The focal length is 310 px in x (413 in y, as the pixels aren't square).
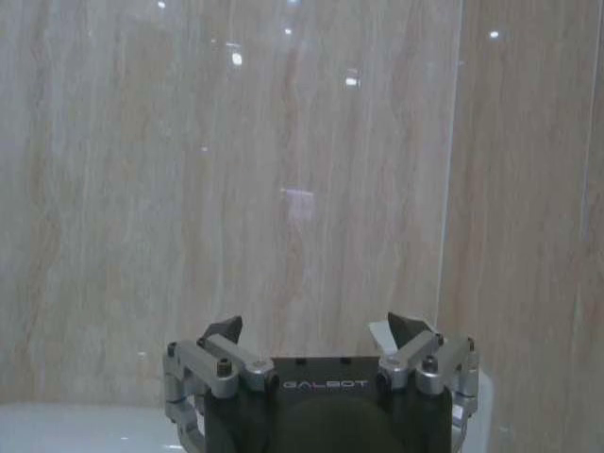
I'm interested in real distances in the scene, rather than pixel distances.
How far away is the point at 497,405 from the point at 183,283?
1.534 ft

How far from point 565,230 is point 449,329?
0.214 metres

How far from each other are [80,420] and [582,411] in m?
0.607

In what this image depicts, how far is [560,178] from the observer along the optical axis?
37.8 cm

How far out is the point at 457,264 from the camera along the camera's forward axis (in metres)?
0.530

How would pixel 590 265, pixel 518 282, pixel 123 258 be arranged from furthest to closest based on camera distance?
pixel 123 258 > pixel 518 282 > pixel 590 265

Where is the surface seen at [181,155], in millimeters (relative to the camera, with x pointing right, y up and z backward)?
(-205, 93, -503)

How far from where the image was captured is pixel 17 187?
0.474 meters

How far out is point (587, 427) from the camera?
1.058 ft

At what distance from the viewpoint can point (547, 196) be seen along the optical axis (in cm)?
39.4

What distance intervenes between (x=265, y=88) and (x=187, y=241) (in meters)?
0.234

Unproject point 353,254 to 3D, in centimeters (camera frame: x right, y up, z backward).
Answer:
(8.2, -3.0, -51.7)

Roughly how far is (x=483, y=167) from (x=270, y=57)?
1.302 ft

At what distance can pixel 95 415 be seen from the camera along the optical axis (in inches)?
16.10

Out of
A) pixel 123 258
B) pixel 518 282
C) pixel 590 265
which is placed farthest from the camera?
pixel 123 258

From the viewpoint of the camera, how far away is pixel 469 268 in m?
0.531

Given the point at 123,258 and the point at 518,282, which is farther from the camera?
the point at 123,258

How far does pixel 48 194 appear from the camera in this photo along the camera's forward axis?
47.9cm

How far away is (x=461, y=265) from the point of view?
1.740 ft

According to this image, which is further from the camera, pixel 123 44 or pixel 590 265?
pixel 123 44

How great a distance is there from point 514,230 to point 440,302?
144 mm

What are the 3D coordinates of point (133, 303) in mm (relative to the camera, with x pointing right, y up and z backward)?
(-275, -88, -484)

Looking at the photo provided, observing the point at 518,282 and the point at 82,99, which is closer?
the point at 518,282
